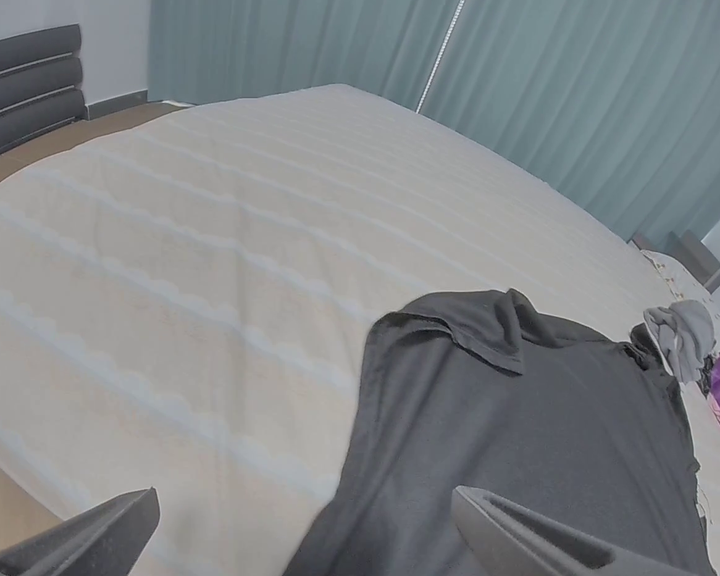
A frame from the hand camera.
estimated depth of the spot at 28,200 (inches): 9
measured depth of the spot at 233,502 (inches): 5
more remote of the spot at 424,453 and the spot at 304,65: spot at 304,65
closer: the spot at 260,116 or the spot at 116,402: spot at 116,402
range the spot at 28,200 to the spot at 116,402 (inches): 11
Distance (the spot at 304,65, the spot at 260,116) (inches): 48
estimated 3D distance, the spot at 233,502 to the spot at 424,453 (inches): 5
the spot at 86,194 observed depth (inches): 10
